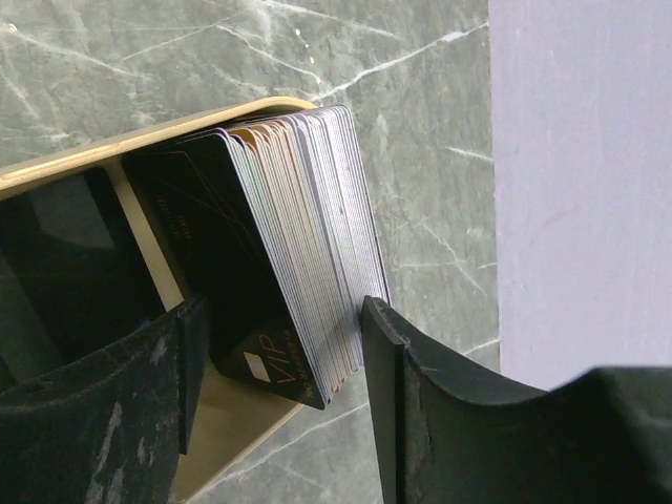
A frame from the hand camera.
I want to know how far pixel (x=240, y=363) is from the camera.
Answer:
157 mm
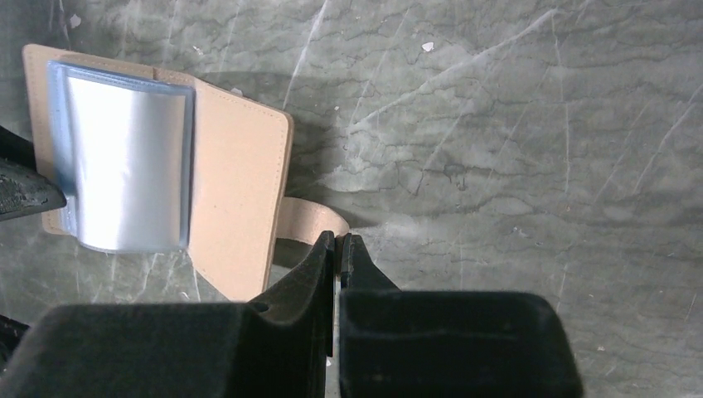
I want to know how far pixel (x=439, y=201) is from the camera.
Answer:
164 mm
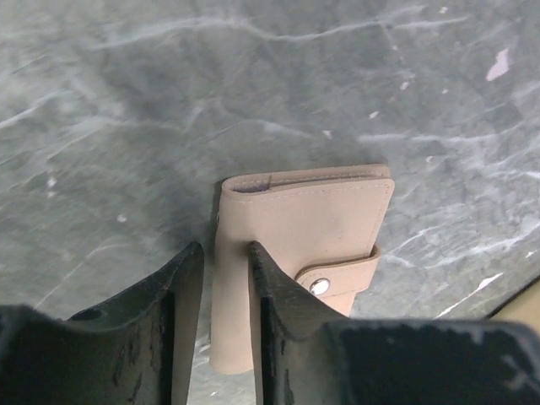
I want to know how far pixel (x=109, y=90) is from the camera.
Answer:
103 mm
